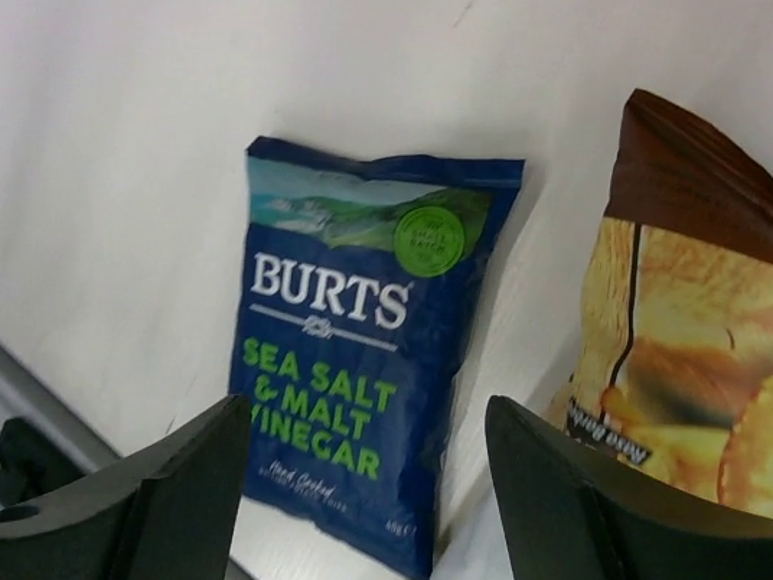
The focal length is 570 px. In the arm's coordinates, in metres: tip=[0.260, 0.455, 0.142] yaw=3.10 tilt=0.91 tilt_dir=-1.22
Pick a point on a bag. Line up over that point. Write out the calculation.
Bag: pixel (368, 254)
Going straight down, the gripper lands at: (486, 364)
Gap right in the picture ≈ -0.043 m
Gap up in the picture ≈ 0.049 m
Picture right, in the arm's axes = (cos(yaw), sin(yaw)) = (cos(3.10), sin(3.10)) = (-0.999, 0.042)
Picture up, in the arm's axes = (-sin(yaw), cos(yaw)) = (-0.042, -0.999)
Move = gap right · picture right + gap up · picture up = -0.043 · (-0.999, 0.042) + 0.049 · (-0.042, -0.999) = (0.041, -0.051) m
Target = tip + move = (0.260, 0.455) + (0.041, -0.051) = (0.301, 0.404) m
Length of the move = √(0.041² + (-0.051)²) = 0.065 m
Lined up already (within 0.02 m)? 0.065 ≥ 0.02, so no
